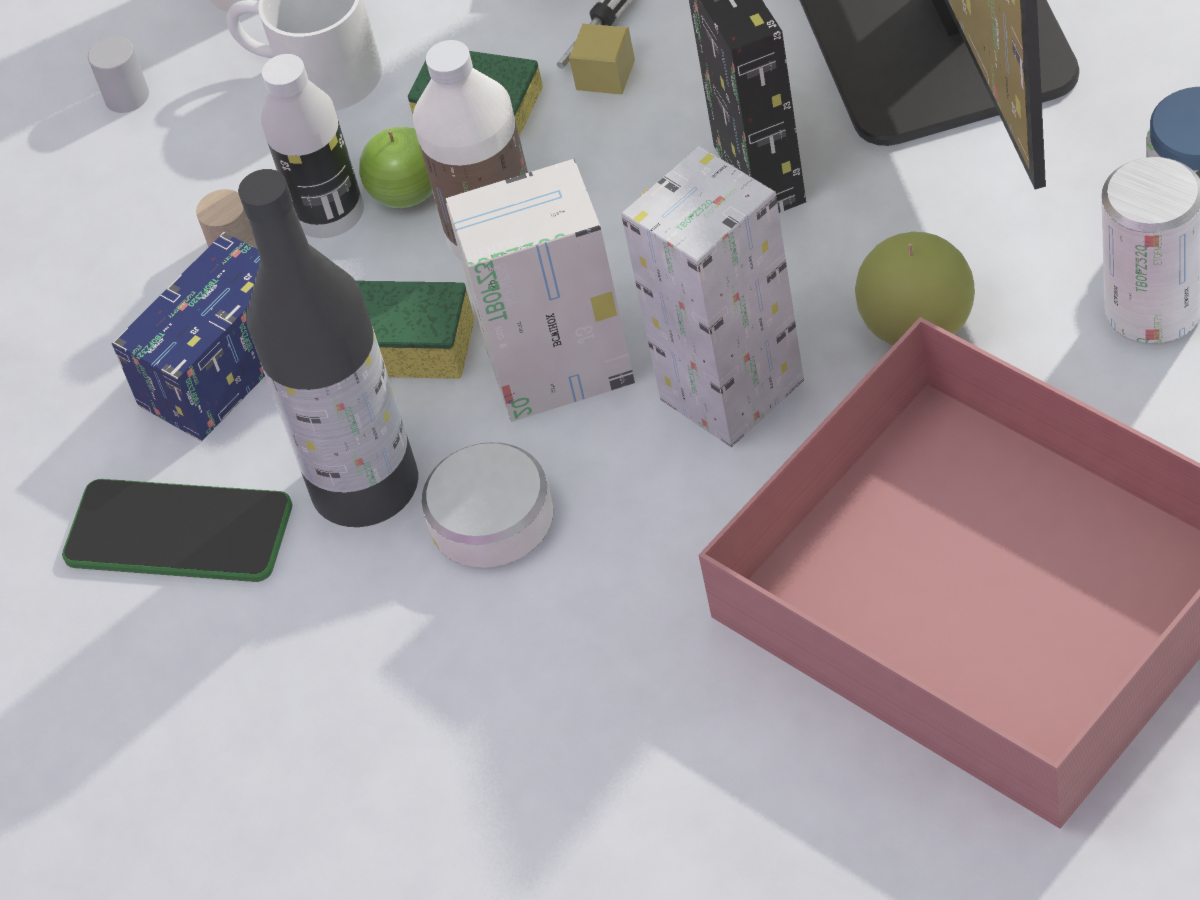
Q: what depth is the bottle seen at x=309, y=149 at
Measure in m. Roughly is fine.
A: Depth: 2.2 metres.
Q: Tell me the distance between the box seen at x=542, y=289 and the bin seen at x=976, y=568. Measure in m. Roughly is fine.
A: Just about 0.3 metres.
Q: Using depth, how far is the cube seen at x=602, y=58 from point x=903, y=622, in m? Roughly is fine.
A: ~0.5 metres
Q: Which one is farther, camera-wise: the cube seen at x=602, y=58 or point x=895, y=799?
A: The cube seen at x=602, y=58 is more distant.
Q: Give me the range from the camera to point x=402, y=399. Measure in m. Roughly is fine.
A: Roughly 2.1 metres from the viewpoint.
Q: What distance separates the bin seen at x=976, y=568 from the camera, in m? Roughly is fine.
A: Somewhere near 2.0 metres.
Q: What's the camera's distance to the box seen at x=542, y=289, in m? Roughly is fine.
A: Looks like 2.0 metres.
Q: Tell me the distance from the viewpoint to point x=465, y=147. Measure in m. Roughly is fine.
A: I'd estimate 2.1 metres.
